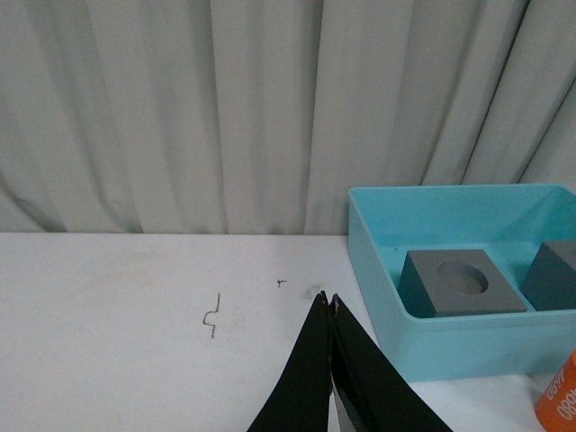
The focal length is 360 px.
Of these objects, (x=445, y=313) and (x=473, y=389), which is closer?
(x=445, y=313)

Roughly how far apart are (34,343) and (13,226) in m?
0.256

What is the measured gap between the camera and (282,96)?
0.439 meters

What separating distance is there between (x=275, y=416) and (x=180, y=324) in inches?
15.57

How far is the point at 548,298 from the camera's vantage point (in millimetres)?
423

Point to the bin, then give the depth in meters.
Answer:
(378,297), 0.384 meters

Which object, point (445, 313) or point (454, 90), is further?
point (454, 90)

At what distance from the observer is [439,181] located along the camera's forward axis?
1.693 feet

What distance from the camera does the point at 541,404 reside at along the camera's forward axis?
0.334m

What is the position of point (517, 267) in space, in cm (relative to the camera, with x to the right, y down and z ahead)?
(33.0, 6.7, 51.1)

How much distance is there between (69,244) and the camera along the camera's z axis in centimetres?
54.9

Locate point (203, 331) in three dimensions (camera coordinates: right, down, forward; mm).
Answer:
(-97, 128, 416)

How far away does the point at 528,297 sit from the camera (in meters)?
0.454

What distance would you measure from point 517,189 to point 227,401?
47.6 centimetres

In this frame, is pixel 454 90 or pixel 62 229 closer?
pixel 454 90

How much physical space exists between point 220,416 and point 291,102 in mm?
354

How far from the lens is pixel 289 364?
7.2cm

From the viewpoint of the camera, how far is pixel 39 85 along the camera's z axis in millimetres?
417
